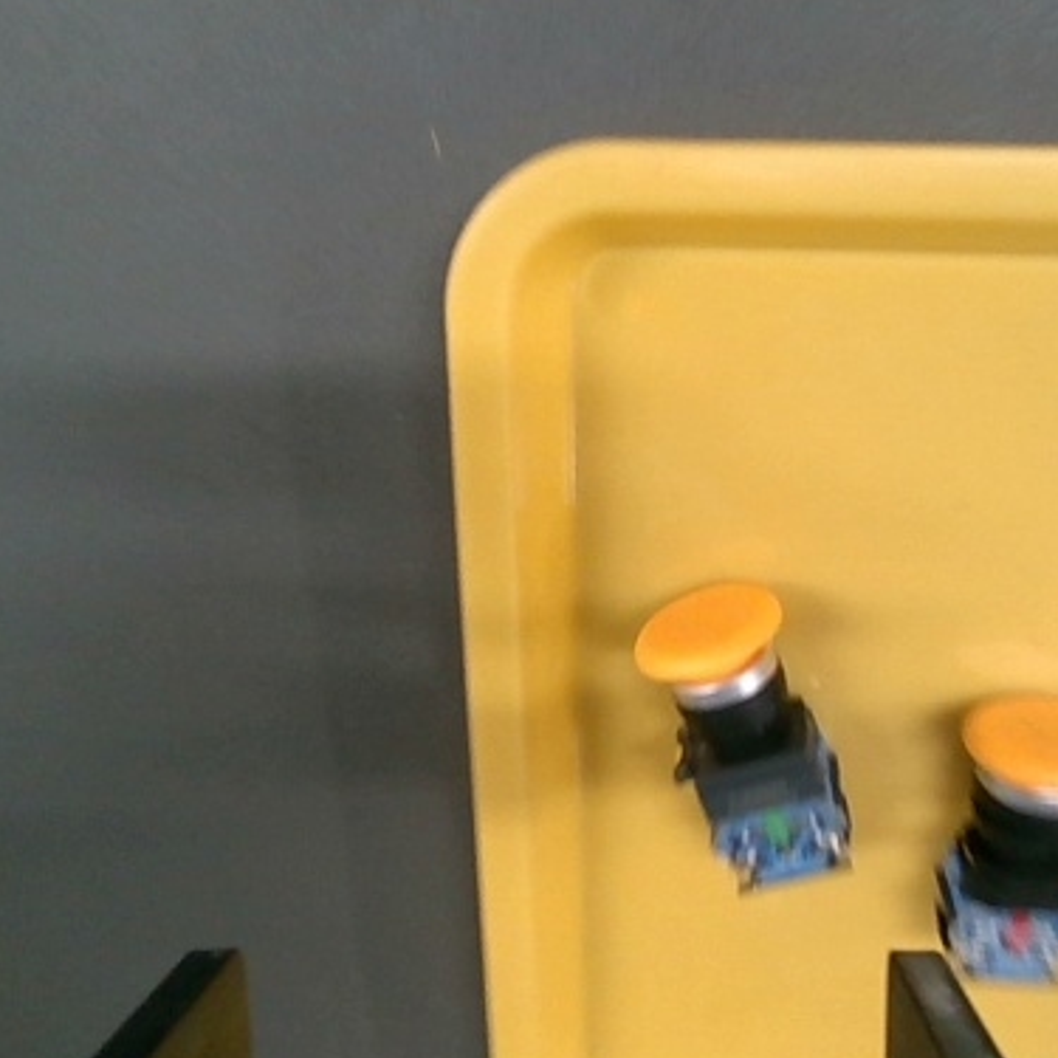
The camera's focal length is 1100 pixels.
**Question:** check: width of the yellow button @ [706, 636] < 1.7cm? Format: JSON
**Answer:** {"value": false}

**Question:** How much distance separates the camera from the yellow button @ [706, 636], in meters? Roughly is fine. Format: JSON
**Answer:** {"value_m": 0.27}

